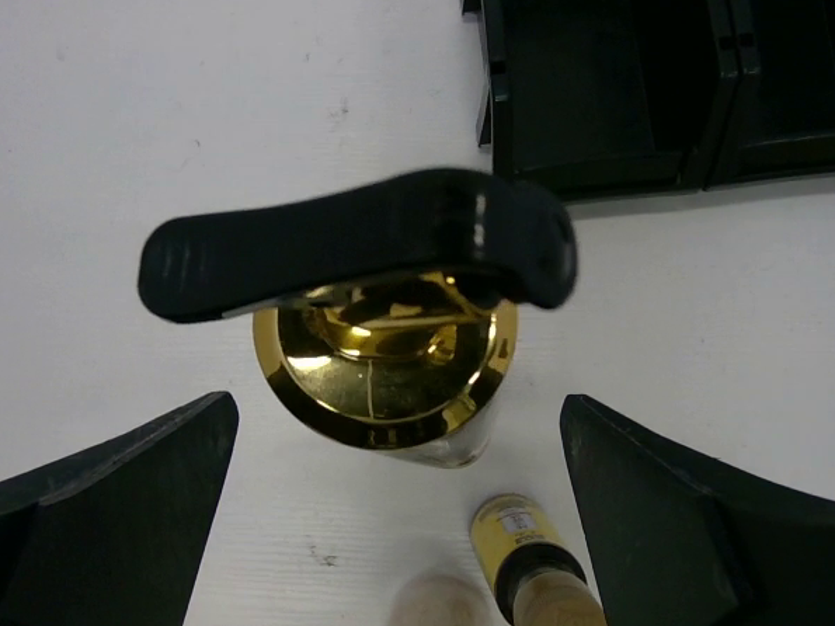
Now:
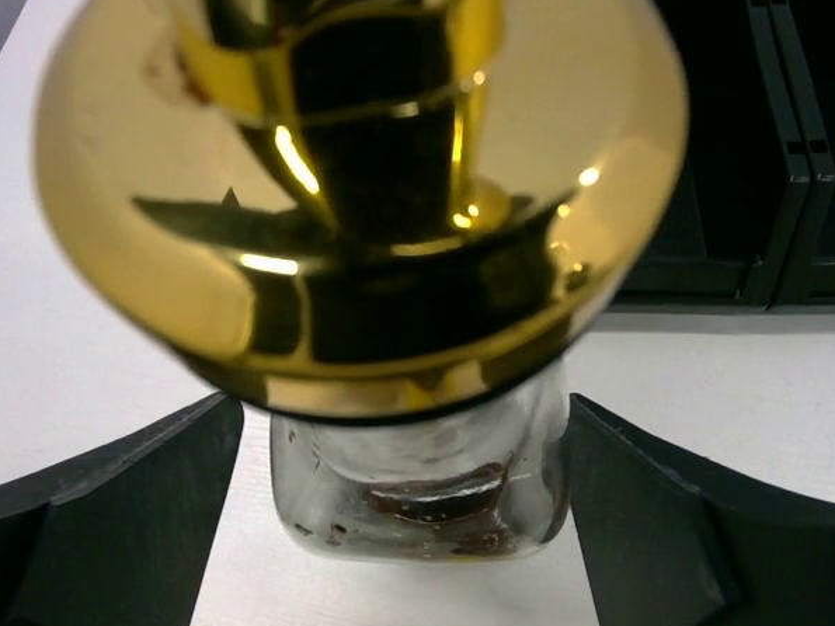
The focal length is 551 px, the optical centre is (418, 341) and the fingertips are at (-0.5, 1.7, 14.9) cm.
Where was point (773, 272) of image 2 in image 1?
[708, 159]
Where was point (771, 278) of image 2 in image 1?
[705, 164]
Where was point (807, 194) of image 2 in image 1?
[735, 88]
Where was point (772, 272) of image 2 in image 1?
[706, 159]
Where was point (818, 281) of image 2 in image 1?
[745, 161]
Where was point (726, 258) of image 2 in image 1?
[667, 149]
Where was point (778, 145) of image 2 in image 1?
[711, 39]
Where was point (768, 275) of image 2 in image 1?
[703, 162]
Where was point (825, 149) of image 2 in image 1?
[752, 42]
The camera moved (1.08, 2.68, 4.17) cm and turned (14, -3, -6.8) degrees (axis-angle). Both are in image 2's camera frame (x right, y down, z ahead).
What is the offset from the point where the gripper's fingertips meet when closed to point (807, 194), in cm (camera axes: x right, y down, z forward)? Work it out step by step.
Match in image 1: (735, 88)
Lens distortion: small
Corrected for the turn = (735, 88) rotated by (-14, 3, 6.8) degrees = (770, 270)
Disparity in y = 270 - 194 = 76 px
Pixels from centre = 270 - 341 = -71 px
Depth = (focal length * move down - pixels from centre * move ahead) / disparity = (551 * 2.68 - (-71) * 4.17) / 76 = (1476.68 - (-296.07)) / 76 = 1772.75 / 76 = 23.3 cm
Right of the camera ≈ 16.7 cm
Down from the camera ≈ -6.3 cm
Offset = (right, down, depth) - fingertips = (16.7, -6.3, 23.3) - (-0.5, 1.7, 14.9) = (17.2, -8.0, 8.4) cm
Would closing now pinch that exact spot? no
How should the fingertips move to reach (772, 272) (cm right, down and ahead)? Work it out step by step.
Match in image 1: (706, 159)
Lens distortion: small
Corrected for the turn = (706, 159) rotated by (-14, 3, 6.8) degrees = (742, 332)
Disparity in y = 332 - 272 = 60 px
Pixels from centre = 332 - 341 = -9 px
Depth = (focal length * move down - pixels from centre * move ahead) / disparity = (551 * 2.68 - (-9) * 4.17) / 60 = (1476.68 - (-37.53)) / 60 = 1514.21 / 60 = 25.2 cm
Right of the camera ≈ 16.4 cm
Down from the camera ≈ -3.2 cm
Offset = (right, down, depth) - fingertips = (16.4, -3.2, 25.2) - (-0.5, 1.7, 14.9) = (16.9, -4.9, 10.3) cm
Would closing now pinch that exact spot? no
